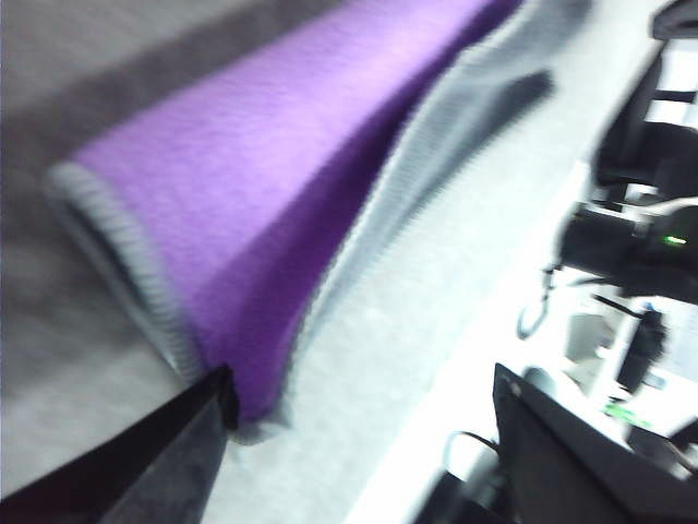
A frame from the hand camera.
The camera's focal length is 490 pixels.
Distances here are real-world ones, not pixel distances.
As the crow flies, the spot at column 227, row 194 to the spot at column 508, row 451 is 9.2 cm.
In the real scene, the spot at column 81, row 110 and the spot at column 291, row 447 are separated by 16.1 cm, point to point.
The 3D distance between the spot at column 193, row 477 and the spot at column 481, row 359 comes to 34.4 cm.
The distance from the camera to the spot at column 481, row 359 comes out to 41.3 cm.
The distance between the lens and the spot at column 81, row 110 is 10.6 cm.
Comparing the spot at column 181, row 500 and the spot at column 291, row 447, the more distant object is the spot at column 291, row 447.
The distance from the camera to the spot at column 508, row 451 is 11.0 cm.
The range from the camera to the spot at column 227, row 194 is 12.9 cm.
